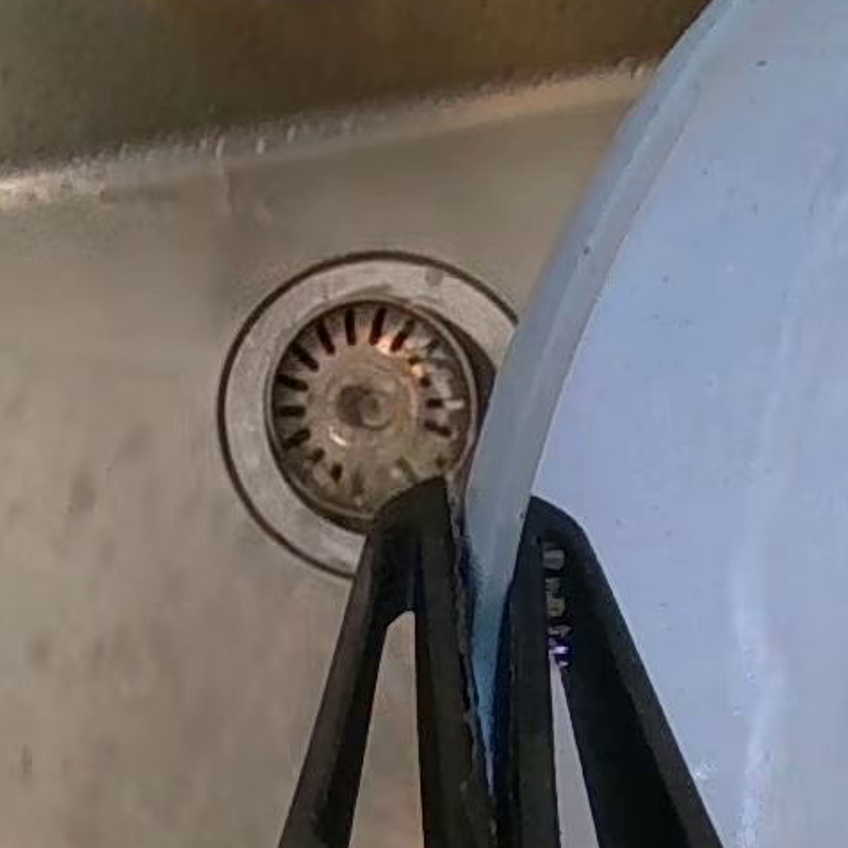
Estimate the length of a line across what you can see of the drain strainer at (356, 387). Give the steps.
Real size ≈ 11.5 cm
Edge pixels: (304, 554), (397, 257)
Size in the image = sqrt((397 - 304)^2 + (554 - 257)^2) = 311 px
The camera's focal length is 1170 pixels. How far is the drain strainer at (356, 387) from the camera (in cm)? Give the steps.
Depth = focal length * real size / size in the image = 1170 * 11.5 / 311 = 43.3 cm
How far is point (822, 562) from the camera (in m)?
0.173
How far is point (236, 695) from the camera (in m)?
0.388
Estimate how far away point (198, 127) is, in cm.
40.3
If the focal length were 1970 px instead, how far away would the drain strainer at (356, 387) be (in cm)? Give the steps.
Depth = focal length * real size / size in the image = 1970 * 11.5 / 311 = 72.8 cm
